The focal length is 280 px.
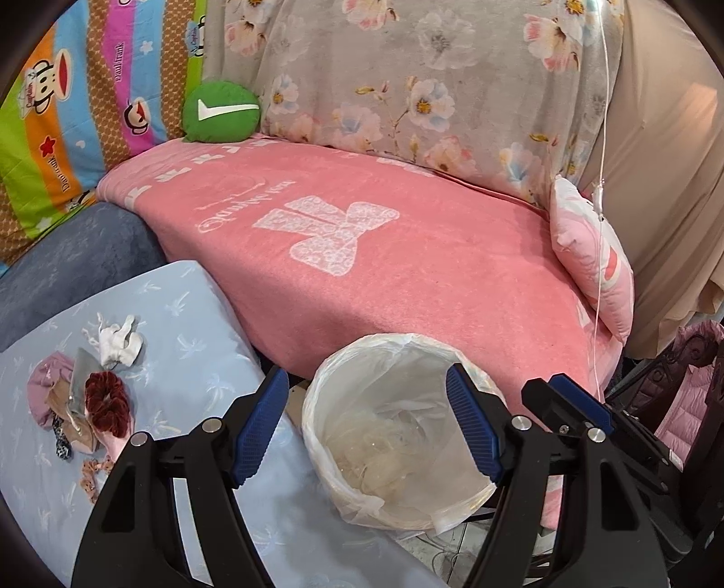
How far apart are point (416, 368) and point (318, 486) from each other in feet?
0.718

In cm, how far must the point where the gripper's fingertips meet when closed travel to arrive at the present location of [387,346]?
23.1

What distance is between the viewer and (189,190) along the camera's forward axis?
55.7 cm

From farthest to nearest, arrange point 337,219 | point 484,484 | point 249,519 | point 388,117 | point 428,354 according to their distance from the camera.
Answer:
1. point 388,117
2. point 337,219
3. point 428,354
4. point 484,484
5. point 249,519

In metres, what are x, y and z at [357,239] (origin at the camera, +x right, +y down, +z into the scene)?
(-0.020, -0.102, 0.496)

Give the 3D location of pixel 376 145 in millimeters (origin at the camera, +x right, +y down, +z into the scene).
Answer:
(28, -530, 881)

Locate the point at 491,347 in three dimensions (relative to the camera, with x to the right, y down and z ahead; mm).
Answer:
(175, 73, 364)

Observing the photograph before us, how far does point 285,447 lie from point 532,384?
24.9 centimetres

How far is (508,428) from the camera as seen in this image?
0.072 metres

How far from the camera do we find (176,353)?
1.011ft

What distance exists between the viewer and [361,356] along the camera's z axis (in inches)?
13.77

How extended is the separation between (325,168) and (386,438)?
0.704 metres

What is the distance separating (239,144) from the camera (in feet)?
2.839

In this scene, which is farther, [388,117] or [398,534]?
[388,117]

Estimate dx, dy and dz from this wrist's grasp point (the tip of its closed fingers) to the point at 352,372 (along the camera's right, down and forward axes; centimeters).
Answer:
(-2.1, 6.8, 23.2)

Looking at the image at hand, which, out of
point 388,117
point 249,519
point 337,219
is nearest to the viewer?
point 249,519

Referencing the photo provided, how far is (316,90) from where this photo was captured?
0.789 m

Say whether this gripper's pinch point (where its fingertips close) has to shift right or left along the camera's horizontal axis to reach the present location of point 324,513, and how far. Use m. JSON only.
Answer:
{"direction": "left", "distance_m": 0.044}

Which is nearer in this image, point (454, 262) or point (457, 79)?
point (454, 262)

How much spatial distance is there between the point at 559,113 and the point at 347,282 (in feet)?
2.570

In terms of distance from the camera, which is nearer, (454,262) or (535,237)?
(454,262)

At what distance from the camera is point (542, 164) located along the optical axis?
675mm

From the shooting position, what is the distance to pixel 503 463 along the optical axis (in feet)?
0.202

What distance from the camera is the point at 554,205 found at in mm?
586

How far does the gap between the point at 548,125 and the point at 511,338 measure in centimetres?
68.3

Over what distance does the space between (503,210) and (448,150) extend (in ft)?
0.874

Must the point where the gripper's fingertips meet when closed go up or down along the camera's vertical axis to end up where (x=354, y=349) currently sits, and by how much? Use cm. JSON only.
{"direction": "down", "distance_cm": 3.1}
